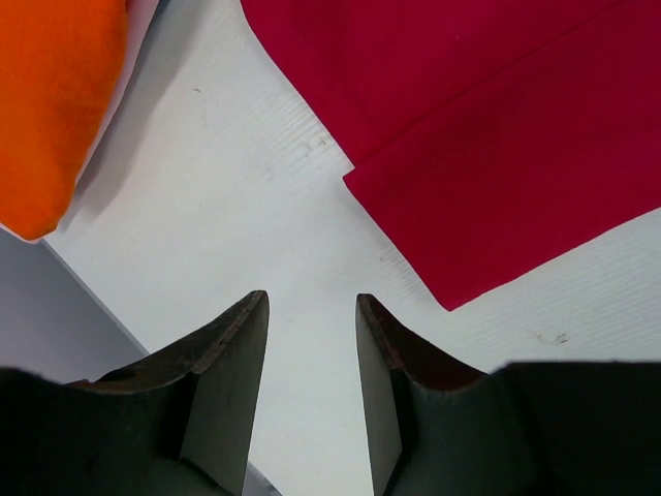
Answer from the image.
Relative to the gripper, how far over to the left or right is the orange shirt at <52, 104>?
Best guess: 13.0cm to the left.
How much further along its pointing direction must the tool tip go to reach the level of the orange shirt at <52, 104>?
About 9.9cm.
